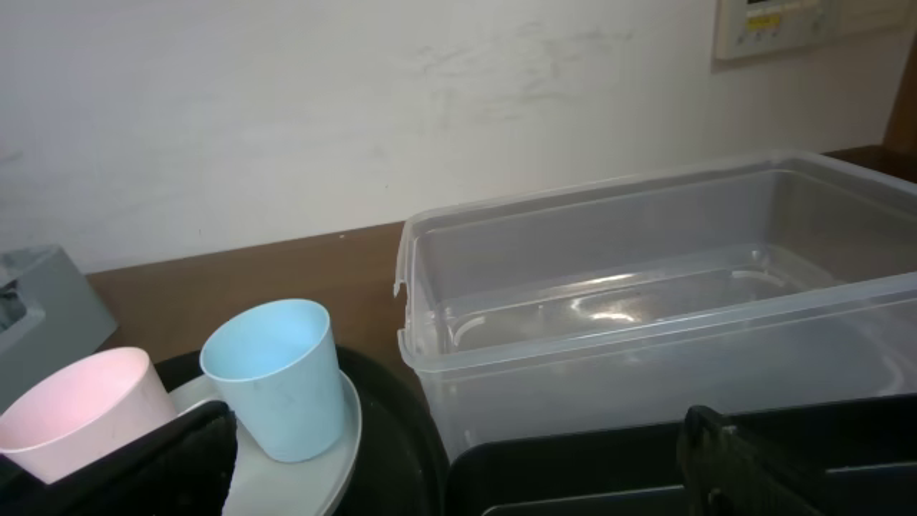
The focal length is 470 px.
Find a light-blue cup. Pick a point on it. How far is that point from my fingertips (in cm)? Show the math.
Where the fingertips would meet: pixel (453, 427), depth ≈ 9.5 cm
Light-blue cup: pixel (268, 357), depth ≈ 31.3 cm
Ahead = object depth - fingertip depth = 31.3 - 9.5 = 21.8 cm
Right of the fingertips ≈ -12.5 cm
Down from the fingertips ≈ 3.4 cm
Distance = sqrt(ahead^2 + right^2 + down^2) = sqrt(21.8^2 + (-12.5)^2 + 3.4^2) = 25.4 cm
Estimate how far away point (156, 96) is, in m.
0.543
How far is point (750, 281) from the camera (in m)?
0.384
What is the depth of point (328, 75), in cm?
53.8
